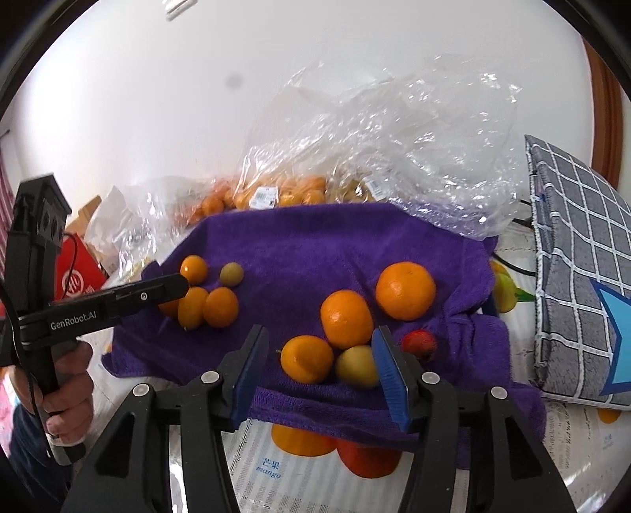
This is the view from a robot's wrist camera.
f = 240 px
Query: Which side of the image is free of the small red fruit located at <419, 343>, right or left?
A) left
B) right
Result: A
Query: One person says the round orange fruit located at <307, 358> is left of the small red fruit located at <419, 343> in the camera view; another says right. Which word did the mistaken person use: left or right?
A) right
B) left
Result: A
